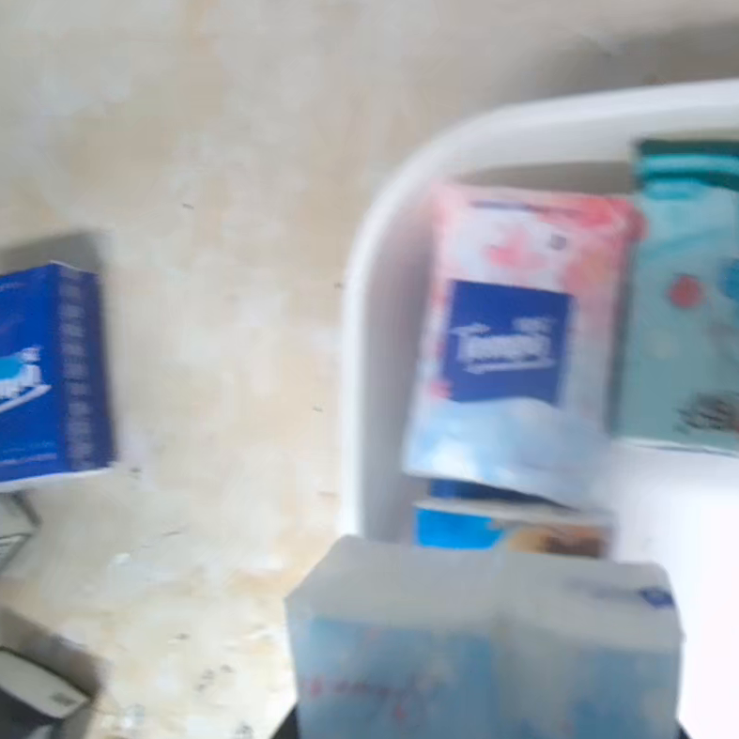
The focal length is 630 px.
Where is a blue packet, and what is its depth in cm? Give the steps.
Location: (21, 338)
Endpoints: (10, 273), (32, 483)
Size in pixels = √((32 - 10)² + (483 - 273)²) = 211 px
Physical size ≈ 7.3 cm
Depth = focal length · physical size / size in pixels = 630 · 7.3 / 211 = 21.8 cm
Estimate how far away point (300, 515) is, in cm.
23.4
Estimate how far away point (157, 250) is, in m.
0.25
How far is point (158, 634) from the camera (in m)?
0.24
